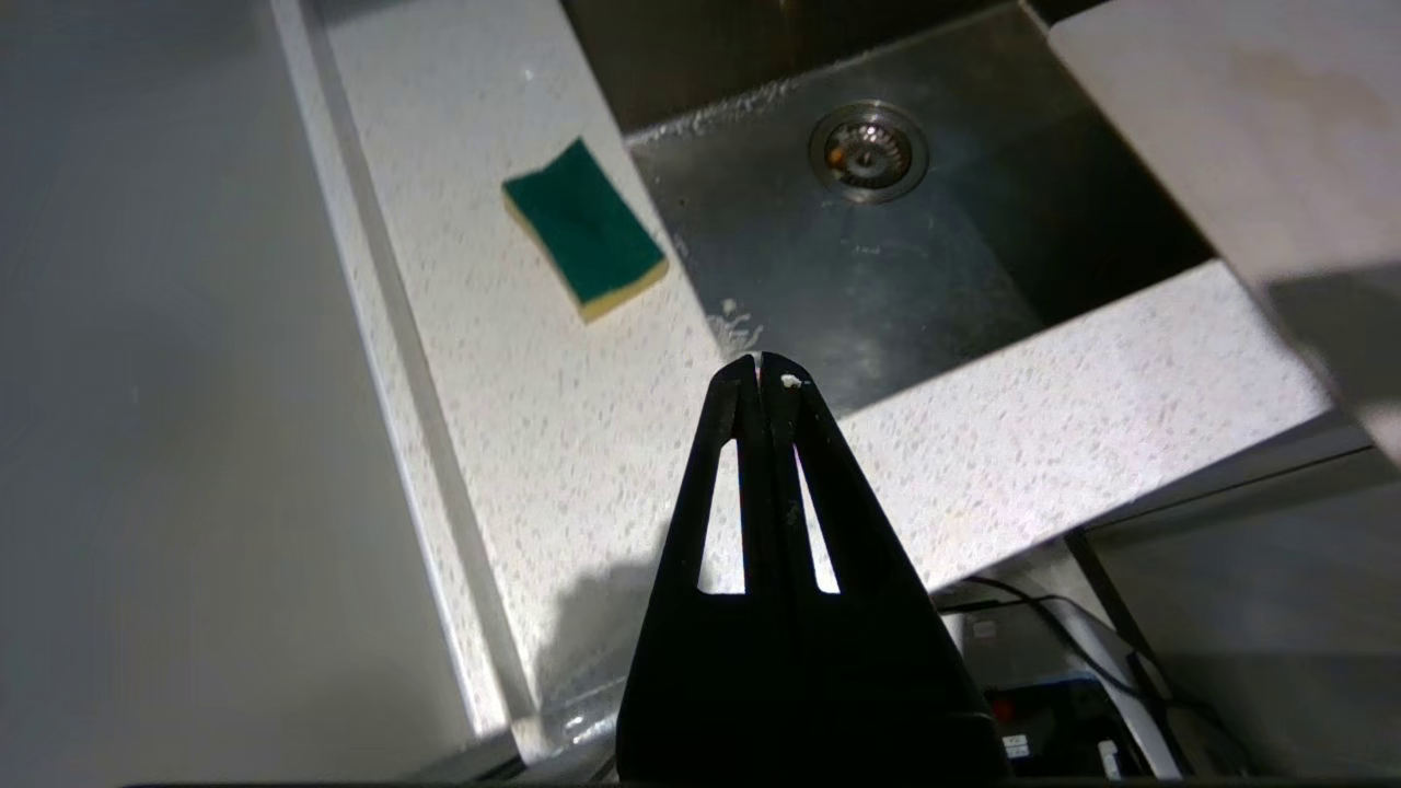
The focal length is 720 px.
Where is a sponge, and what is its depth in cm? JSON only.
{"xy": [566, 206], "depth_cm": 41.6}
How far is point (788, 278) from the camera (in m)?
0.677
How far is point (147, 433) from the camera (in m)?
0.380
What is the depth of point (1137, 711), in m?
1.050
